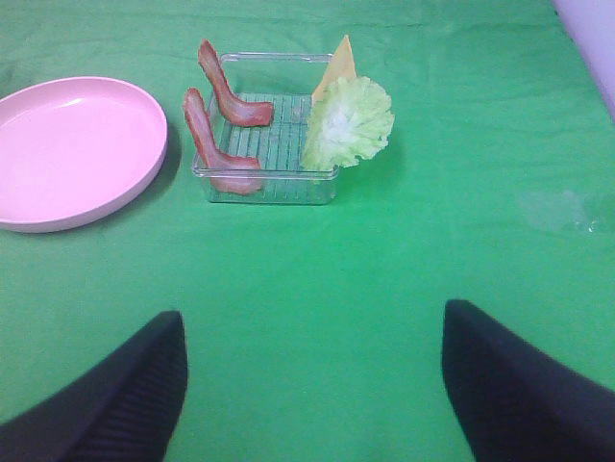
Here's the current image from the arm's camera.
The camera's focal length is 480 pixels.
Taking depth into account, the spot at pixel [72, 72] and the spot at pixel [6, 166] are 17.0 cm apart.
The range from the camera to the lettuce at [349, 123] is 44.6 cm.
The real-world distance between the lettuce at [349, 123] and the spot at pixel [421, 214] is approximately 10.8 cm.
The camera is separated from the spot at pixel [235, 92] by 57.2 cm.
As the crow flies, the spot at pixel [564, 326] to the spot at pixel [233, 77] is 42.6 cm.
